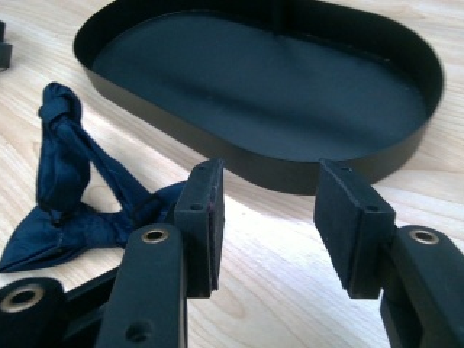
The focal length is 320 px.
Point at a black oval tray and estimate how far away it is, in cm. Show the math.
Location: (284, 83)
Endpoints: (106, 97), (440, 97)
Apparent size = 440 − 106 = 334 px
Real size ≈ 23.1 cm
Depth = focal length × real size / apparent size = 320 × 23.1 / 334 = 22.1 cm
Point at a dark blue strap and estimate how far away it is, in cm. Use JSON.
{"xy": [63, 229], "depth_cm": 16.9}
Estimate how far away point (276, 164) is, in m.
0.161
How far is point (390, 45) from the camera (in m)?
0.226
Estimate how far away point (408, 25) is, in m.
0.271
